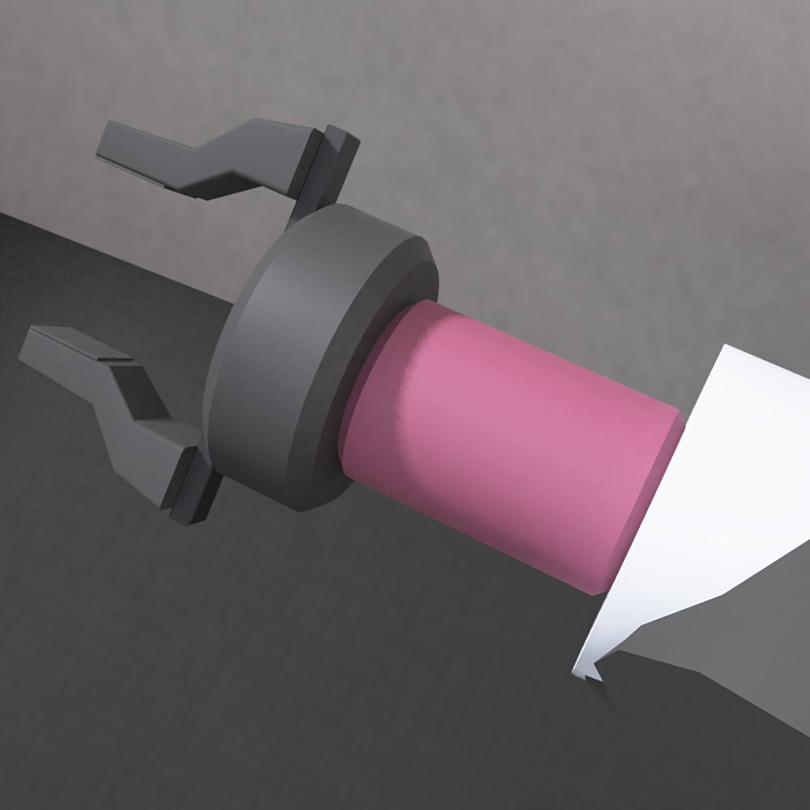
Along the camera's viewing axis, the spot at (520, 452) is 9.6 inches out.
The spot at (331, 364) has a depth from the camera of 9.6 inches.
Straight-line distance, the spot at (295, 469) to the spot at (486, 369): 1.9 inches.
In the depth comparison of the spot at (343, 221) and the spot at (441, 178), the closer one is the spot at (343, 221).
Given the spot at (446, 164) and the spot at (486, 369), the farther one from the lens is the spot at (446, 164).
